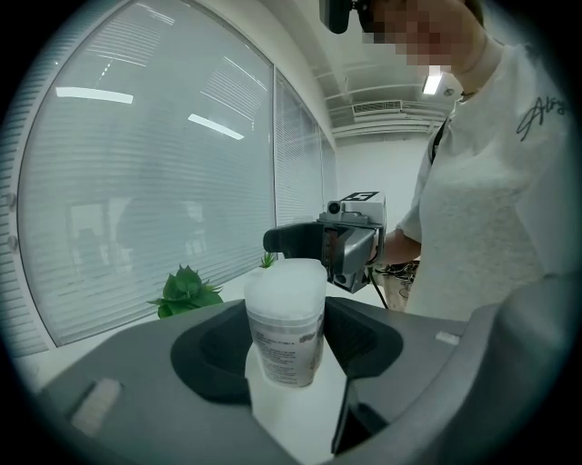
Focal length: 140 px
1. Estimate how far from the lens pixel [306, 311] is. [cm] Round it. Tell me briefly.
Relative to the camera, pixel [306, 311] sits at a depth of 6 cm.
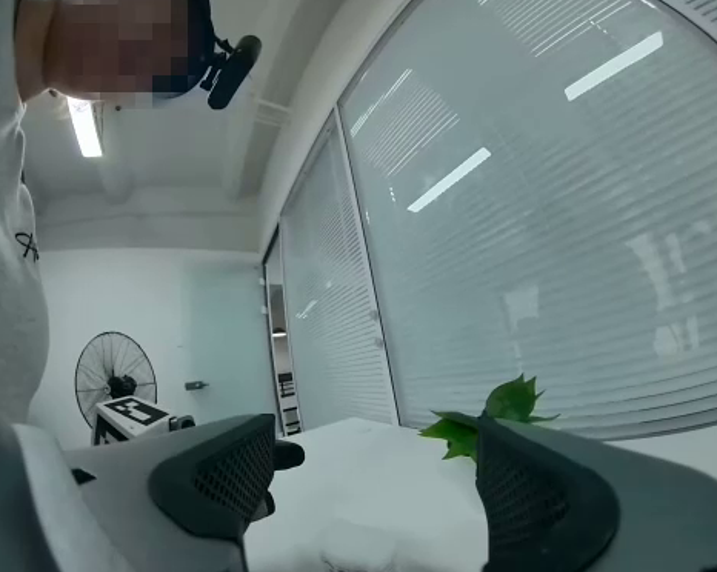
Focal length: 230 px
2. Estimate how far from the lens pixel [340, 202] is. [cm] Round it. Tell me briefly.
Relative to the camera, pixel [340, 202] sits at a depth of 104 cm.
